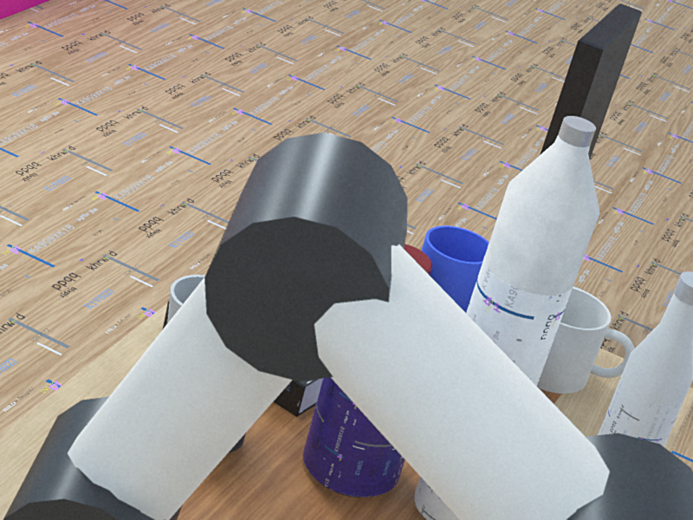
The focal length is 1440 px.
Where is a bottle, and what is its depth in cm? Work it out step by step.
Location: (538, 250)
Edges: (494, 228), (582, 260)
Size in the image = √((582 - 494)² + (260 - 228)²) = 94 px
Real size ≈ 8.6 cm
Depth = focal length × real size / size in the image = 1440 × 8.6 / 94 = 131.7 cm
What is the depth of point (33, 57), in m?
3.629
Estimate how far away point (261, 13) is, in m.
4.248
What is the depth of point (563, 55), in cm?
454.1
